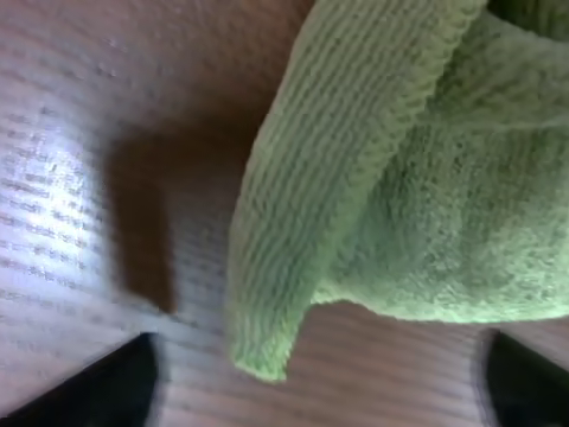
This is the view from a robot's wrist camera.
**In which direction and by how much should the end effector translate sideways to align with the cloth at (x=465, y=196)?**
Probably 0.045 meters to the right.

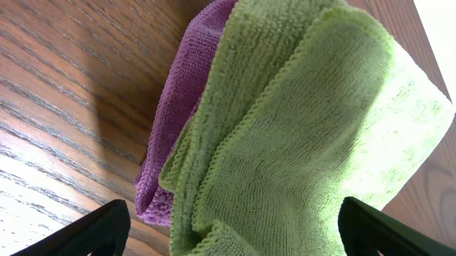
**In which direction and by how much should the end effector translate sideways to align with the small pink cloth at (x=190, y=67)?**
Probably 0.019 meters to the left.

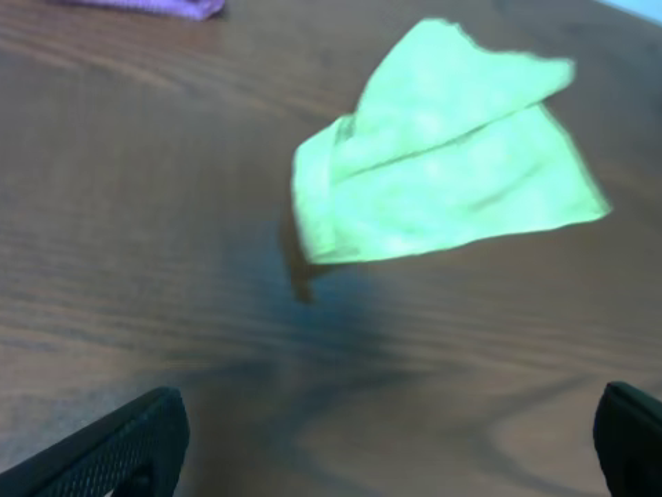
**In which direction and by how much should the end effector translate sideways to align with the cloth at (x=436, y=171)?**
Probably 0.042 meters to the right.

